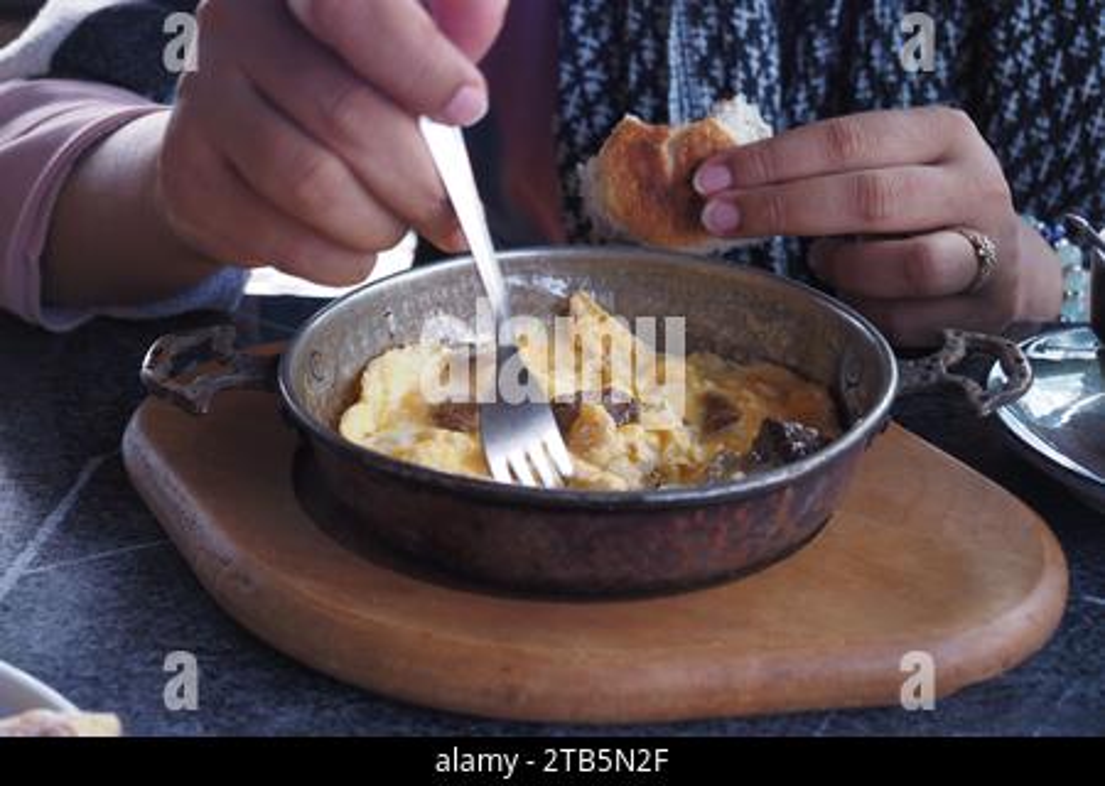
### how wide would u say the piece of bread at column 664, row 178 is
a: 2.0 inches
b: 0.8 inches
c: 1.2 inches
a

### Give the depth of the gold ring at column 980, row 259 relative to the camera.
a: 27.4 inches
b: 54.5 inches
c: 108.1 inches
a

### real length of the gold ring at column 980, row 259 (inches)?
0.8 inches.

